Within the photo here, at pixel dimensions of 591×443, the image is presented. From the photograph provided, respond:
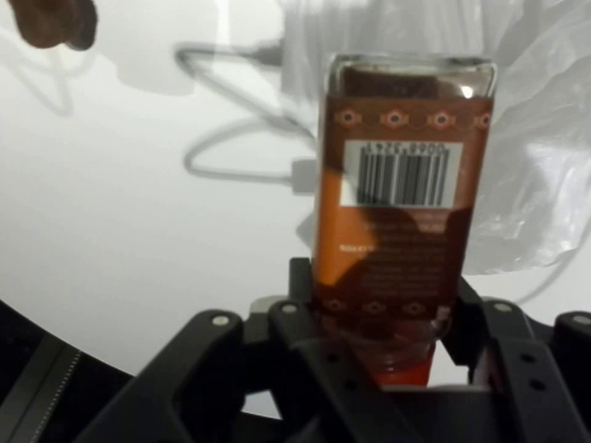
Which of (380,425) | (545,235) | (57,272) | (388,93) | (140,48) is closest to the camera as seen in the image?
(380,425)

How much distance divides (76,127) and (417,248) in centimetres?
35.2

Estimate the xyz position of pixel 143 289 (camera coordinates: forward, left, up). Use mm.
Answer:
(501, 169, -76)

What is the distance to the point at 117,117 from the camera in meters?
0.38

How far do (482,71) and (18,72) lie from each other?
1.233 ft

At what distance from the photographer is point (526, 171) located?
0.37 meters

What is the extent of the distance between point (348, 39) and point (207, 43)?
103mm

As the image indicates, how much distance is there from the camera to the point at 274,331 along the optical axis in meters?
0.12

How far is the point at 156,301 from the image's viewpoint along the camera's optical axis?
51.1 centimetres

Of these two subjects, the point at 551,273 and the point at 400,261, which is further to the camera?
the point at 551,273

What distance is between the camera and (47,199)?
1.422ft

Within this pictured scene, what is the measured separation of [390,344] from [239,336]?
0.160 ft

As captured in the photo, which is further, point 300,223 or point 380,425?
point 300,223

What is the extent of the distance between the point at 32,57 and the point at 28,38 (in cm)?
6.9

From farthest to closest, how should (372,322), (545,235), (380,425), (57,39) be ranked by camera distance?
(545,235)
(57,39)
(372,322)
(380,425)

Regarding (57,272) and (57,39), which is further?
(57,272)

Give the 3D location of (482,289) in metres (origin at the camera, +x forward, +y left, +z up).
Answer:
(0.452, -0.186, -0.068)

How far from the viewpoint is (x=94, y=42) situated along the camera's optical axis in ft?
1.11

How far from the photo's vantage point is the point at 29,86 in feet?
1.20

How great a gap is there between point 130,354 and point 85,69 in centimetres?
37.2

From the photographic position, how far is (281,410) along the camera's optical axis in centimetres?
11.7

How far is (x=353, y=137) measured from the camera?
0.11 m

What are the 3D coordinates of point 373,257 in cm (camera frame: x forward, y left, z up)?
(12.6, -2.2, -1.0)
